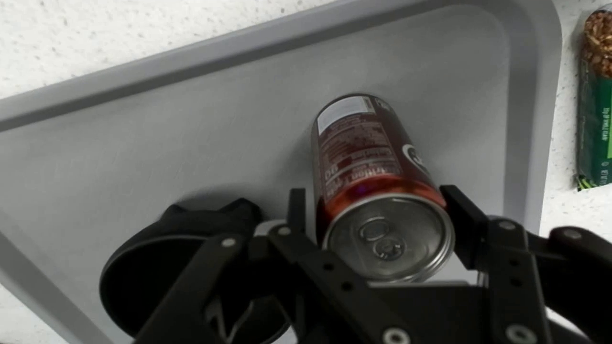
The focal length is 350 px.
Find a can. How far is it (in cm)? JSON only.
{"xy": [383, 220], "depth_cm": 14.2}
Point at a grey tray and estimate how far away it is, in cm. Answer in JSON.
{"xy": [179, 125], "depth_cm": 22.4}
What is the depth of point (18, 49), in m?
0.198
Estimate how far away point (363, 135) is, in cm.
16.7
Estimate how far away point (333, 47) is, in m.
0.200
